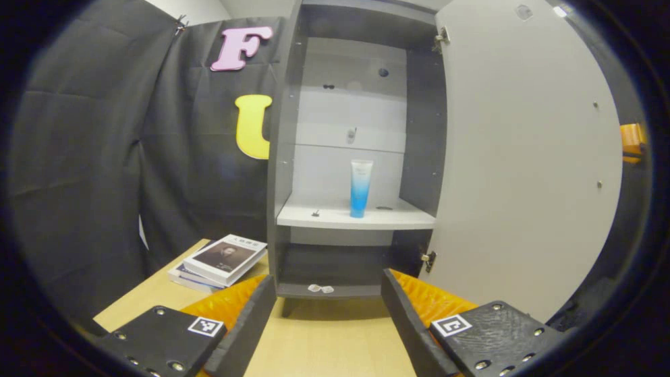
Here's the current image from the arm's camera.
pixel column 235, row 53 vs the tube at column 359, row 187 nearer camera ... tube at column 359, row 187
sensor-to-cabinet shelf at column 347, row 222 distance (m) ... 0.428
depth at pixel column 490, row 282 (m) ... 0.240
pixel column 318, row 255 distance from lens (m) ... 0.642
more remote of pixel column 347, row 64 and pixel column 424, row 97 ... pixel column 347, row 64
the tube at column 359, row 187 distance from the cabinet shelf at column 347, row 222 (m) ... 0.086
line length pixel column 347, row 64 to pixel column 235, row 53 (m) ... 0.626
